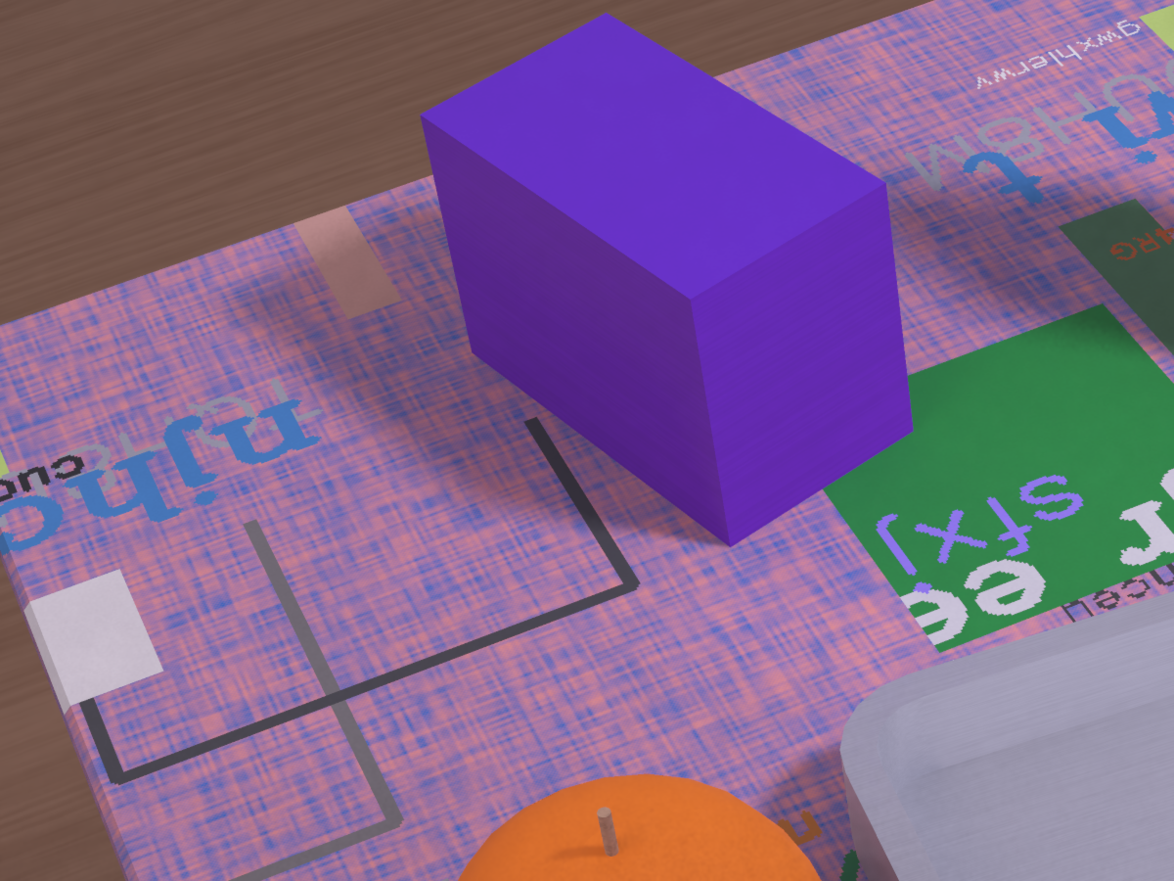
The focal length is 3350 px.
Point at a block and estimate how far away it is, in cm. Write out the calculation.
Pixel: (674, 273)
Edges: (452, 97), (903, 437)
Apparent span = √((903 - 452)² + (437 - 97)²) = 565 px
Real span ≈ 13.2 cm
Distance = focal length × real span / apparent span = 3350 × 13.2 / 565 = 78.3 cm
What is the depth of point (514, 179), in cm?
76.0
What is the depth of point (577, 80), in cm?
78.6
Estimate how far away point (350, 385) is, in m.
0.829
